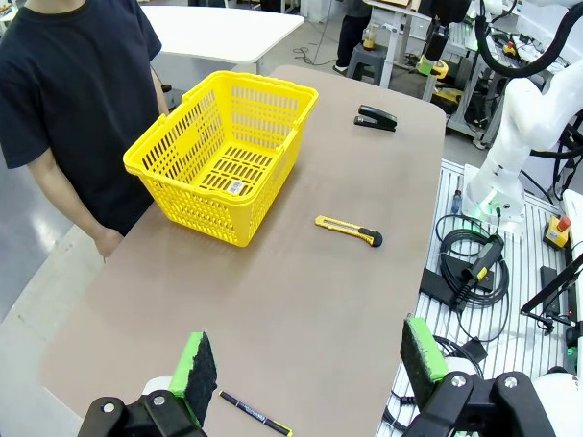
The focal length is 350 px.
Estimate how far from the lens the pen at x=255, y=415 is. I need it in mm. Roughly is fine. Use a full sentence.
The distance from the camera to the pen at x=255, y=415 is 479 mm.
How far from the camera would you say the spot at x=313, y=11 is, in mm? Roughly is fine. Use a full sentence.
The distance from the camera to the spot at x=313, y=11 is 3768 mm.
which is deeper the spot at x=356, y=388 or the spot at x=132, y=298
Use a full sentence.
Seen from the camera, of the spot at x=356, y=388 and the spot at x=132, y=298 the further one is the spot at x=132, y=298.
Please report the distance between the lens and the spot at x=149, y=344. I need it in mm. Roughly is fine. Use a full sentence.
In this image, the depth of the spot at x=149, y=344 is roughly 547 mm.
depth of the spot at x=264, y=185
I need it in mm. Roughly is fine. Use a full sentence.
The distance between the lens and the spot at x=264, y=185 is 574 mm.
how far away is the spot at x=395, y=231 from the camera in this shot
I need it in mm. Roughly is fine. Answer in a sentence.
The distance between the camera and the spot at x=395, y=231 comes out to 720 mm.
